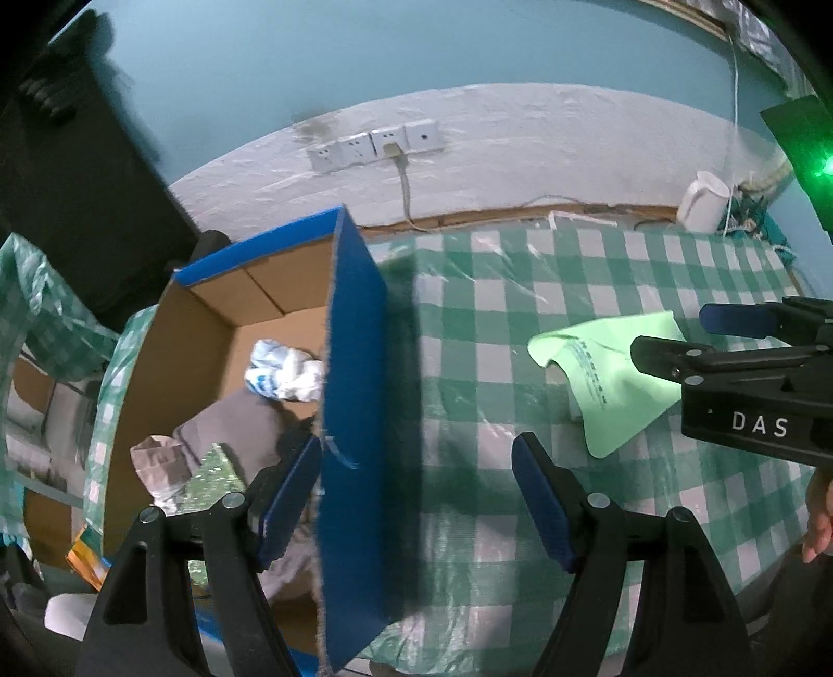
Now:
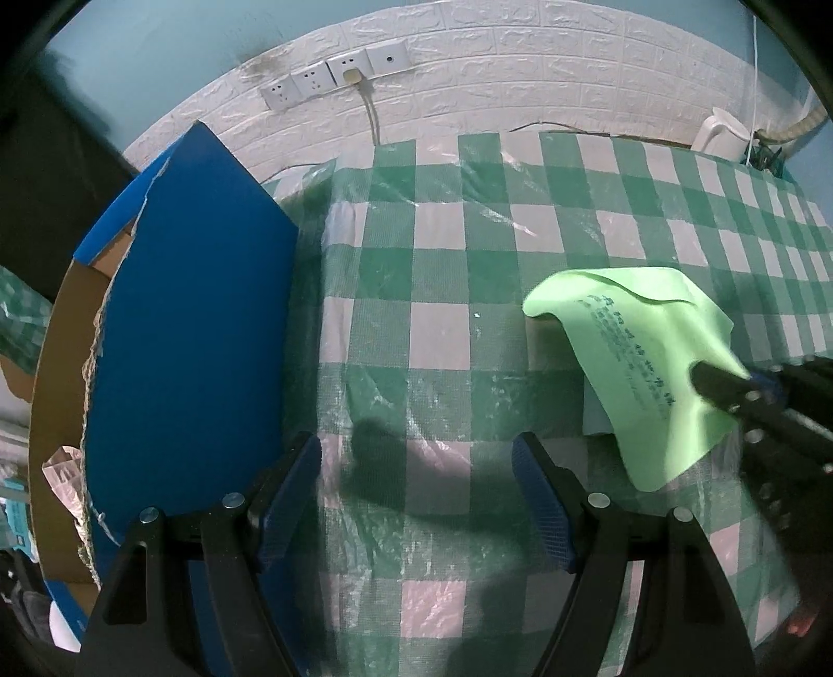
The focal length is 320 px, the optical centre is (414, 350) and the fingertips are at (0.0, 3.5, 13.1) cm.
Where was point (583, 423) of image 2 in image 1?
[570, 414]
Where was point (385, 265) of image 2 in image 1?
[458, 319]
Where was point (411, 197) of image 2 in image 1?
[470, 274]
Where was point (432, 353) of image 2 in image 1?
[490, 373]
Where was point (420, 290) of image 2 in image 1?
[481, 335]
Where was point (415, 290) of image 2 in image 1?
[478, 335]
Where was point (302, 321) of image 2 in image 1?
[401, 352]
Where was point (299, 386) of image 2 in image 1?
[400, 394]
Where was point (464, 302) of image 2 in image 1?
[507, 343]
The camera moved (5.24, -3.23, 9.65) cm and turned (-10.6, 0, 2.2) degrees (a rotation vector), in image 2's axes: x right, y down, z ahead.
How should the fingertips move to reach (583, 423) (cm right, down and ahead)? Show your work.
Same point in image 1: (570, 414)
Lens distortion: large, but it has little effect on this depth
With the camera's turn undone = (570, 414) rotated by (10.6, 0, -2.2) degrees = (568, 348)
Shift in y = 348 − 423 = -75 px
Pixels from centre = 348 − 350 = -2 px
Depth = (focal length × move down − pixels from centre × move ahead) ÷ shift = (320 × (-3.23) − (-2) × 9.65) ÷ (-75) = (-1033.6 − (-19.3)) ÷ (-75) = -1014.3 ÷ (-75) = 13.5 cm
Right of the camera ≈ 8.1 cm
Down from the camera ≈ 3.5 cm
Offset = (right, down, depth) − fingertips = (8.1, 3.5, 13.5) − (0.0, 3.5, 13.1) = (8.1, 0.0, 0.4) cm
Would closing now pinch that exact spot? no
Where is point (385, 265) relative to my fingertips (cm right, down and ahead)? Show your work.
Same point in image 1: (458, 319)
Lens distortion: small
With the camera's turn undone = (458, 319) rotated by (10.6, 0, -2.2) degrees = (457, 256)
Shift in x = 457 − 385 = 72 px
Pixels from centre = 457 − 414 = 43 px
Depth = (focal length × move right − pixels from centre × move ahead) ÷ shift = (320 × 5.24 − 43 × 9.65) ÷ 72 = (1676.8 − 414.95) ÷ 72 = 1261.85 ÷ 72 = 17.5 cm
Right of the camera ≈ -1.7 cm
Down from the camera ≈ -4.8 cm
Offset = (right, down, depth) − fingertips = (-1.7, -4.8, 17.5) − (0.0, 3.5, 13.1) = (-1.7, -8.3, 4.4) cm
Would closing now pinch that exact spot? no
